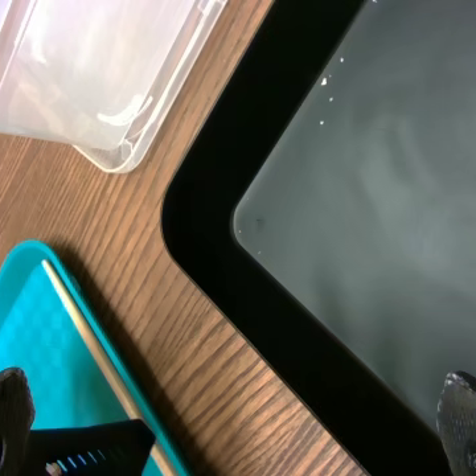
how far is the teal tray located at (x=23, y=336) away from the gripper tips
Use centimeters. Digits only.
28.2
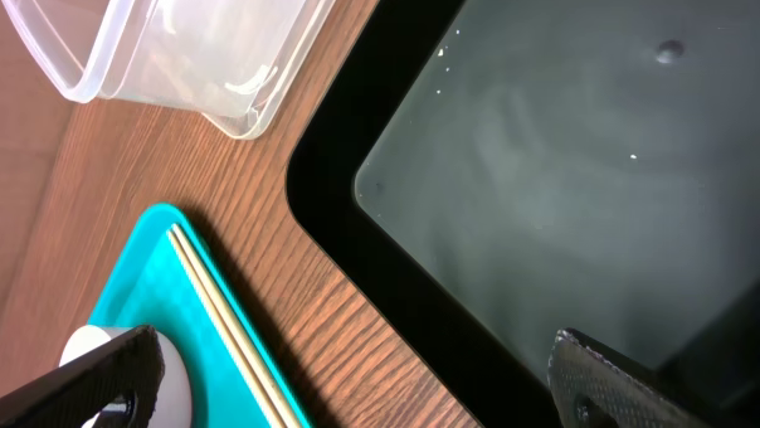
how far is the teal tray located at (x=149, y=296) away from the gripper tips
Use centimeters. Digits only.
29.3
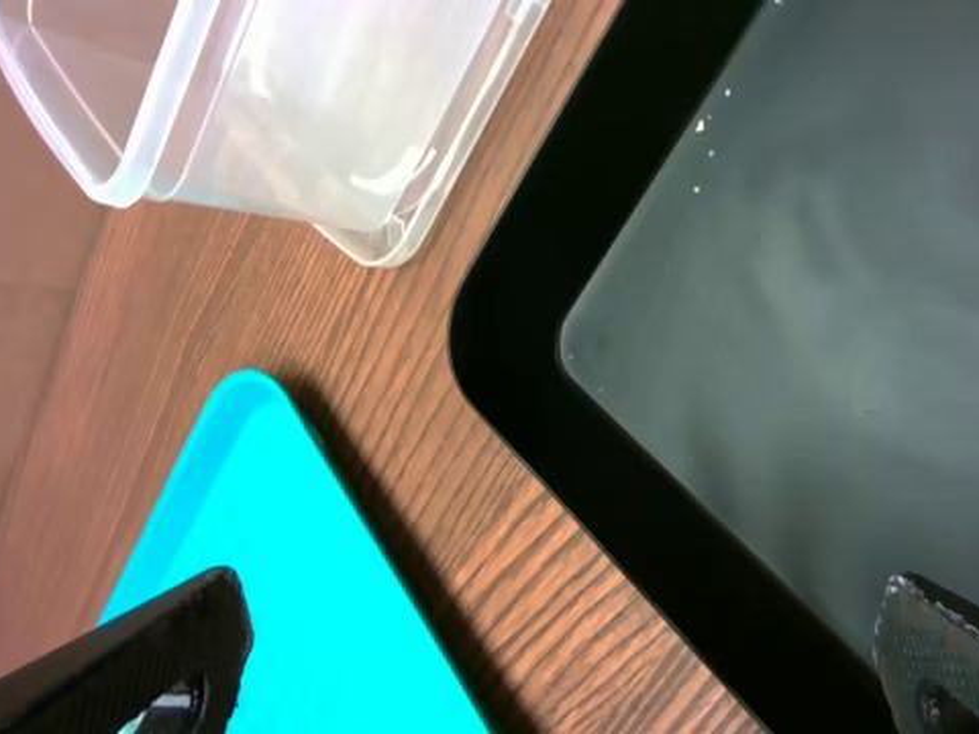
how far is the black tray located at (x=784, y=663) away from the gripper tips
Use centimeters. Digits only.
8.9
